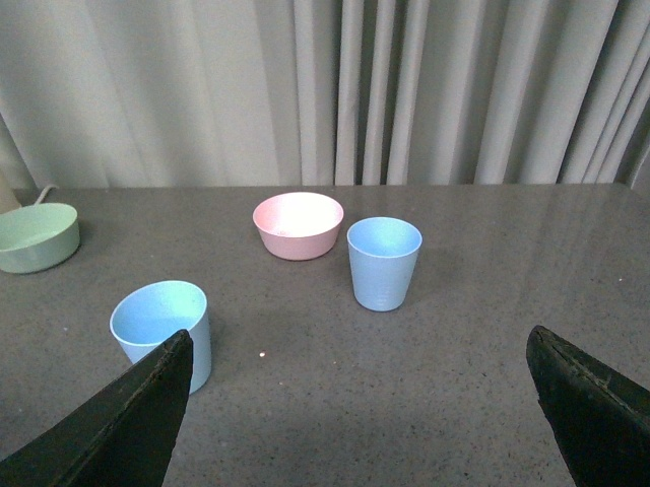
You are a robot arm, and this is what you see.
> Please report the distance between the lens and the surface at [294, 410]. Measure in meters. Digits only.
0.340
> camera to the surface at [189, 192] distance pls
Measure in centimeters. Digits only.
70.3
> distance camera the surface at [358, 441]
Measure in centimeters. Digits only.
31.5
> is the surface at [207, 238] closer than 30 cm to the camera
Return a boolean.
False
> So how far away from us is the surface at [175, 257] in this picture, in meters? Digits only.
0.535
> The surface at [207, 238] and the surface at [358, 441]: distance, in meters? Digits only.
0.361
